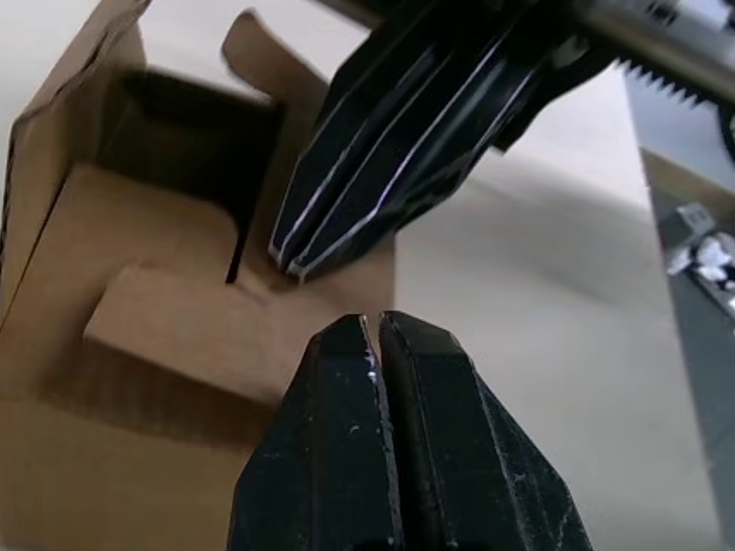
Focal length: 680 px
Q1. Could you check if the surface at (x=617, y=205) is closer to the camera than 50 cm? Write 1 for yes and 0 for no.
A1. 1

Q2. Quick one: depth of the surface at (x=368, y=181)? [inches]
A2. 4.8 in.

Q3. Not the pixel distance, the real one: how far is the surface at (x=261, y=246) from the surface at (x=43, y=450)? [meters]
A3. Estimated: 0.050 m.

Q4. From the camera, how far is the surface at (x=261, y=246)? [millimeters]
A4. Its depth is about 123 mm.

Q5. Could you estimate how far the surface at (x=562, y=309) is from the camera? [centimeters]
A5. I'd say 27.4 cm.

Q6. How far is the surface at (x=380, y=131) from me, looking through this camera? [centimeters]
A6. About 12.6 cm.

